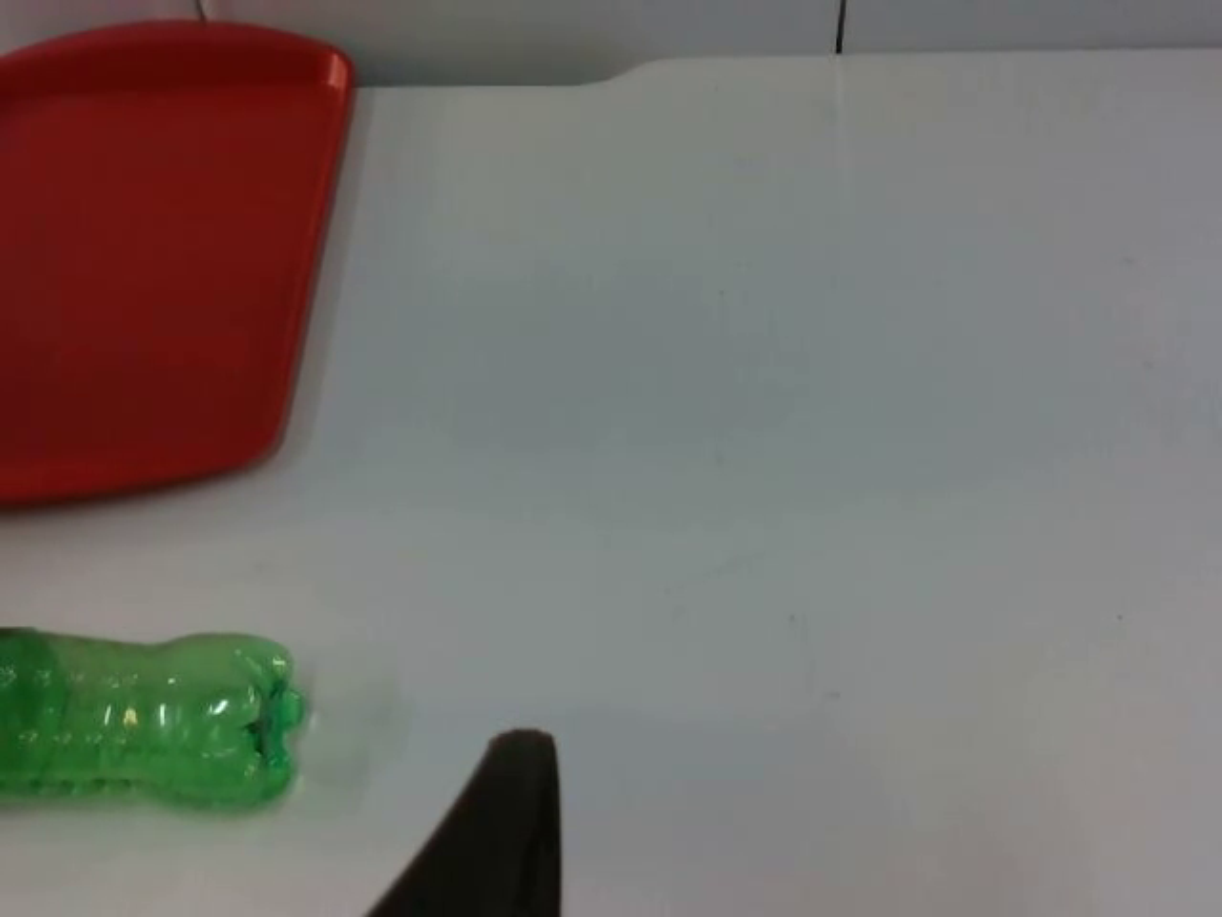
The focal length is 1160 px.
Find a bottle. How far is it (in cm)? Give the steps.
Position in the image: (184, 721)
Opposite edges: (148, 794), (152, 645)
Apparent size = √((152 − 148)² + (794 − 645)²) = 149 px
Real size ≈ 5.2 cm
Depth = focal length × real size / apparent size = 1160 × 5.2 / 149 = 40.5 cm
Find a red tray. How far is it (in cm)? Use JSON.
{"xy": [172, 148], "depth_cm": 68.9}
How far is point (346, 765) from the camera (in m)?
0.428
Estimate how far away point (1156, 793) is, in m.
0.405
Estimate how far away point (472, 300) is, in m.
0.591
